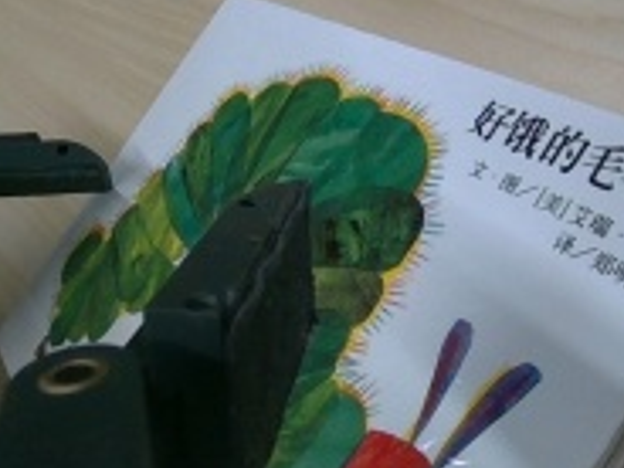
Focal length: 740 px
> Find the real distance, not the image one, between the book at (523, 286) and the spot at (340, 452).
4.9 cm
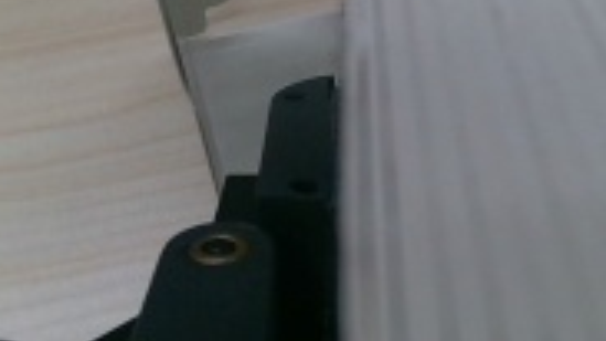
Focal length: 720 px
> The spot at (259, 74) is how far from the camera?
23.6 cm
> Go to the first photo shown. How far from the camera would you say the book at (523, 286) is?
14.0 cm
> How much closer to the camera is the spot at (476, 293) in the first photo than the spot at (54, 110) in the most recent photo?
8.1 cm
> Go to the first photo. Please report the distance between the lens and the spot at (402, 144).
17.5 cm
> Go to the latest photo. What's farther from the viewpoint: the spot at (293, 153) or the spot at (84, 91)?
the spot at (84, 91)
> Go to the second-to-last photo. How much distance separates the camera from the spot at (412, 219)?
16.4 cm
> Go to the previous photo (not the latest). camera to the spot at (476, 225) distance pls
15.3 cm
